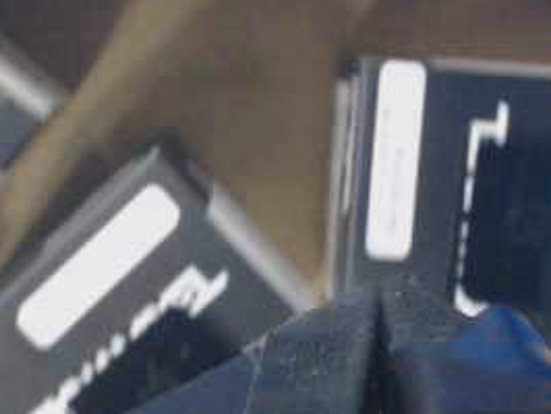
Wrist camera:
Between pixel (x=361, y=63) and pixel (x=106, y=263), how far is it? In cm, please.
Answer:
about 5.9 cm
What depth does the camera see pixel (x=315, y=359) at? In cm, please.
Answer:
about 12.1 cm
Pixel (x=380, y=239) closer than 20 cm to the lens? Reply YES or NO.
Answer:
NO
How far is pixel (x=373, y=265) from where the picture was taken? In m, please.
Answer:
about 0.249 m
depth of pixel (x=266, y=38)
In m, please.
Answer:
about 0.292 m
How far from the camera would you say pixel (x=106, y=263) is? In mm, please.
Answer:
about 243 mm
